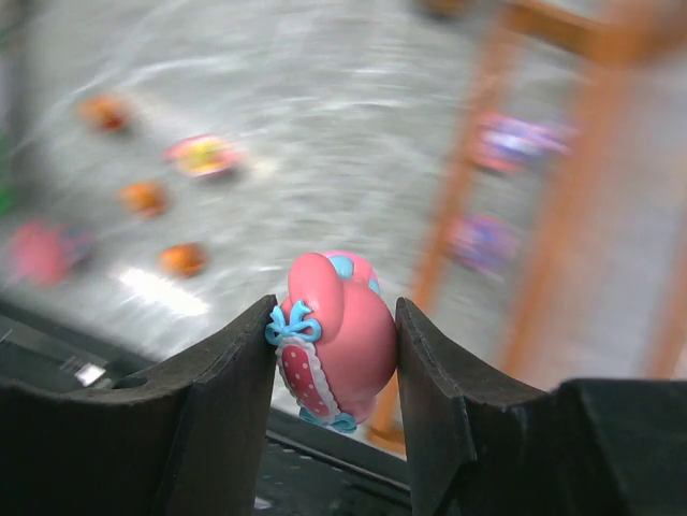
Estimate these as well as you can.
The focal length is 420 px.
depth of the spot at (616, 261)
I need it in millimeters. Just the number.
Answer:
497
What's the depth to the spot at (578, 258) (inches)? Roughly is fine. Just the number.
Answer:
19
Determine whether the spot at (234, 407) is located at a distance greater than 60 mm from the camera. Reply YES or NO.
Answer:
YES
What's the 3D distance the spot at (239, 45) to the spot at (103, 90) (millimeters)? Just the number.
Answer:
145
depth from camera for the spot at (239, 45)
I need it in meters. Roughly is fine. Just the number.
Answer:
0.44
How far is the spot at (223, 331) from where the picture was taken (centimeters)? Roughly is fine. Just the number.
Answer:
11
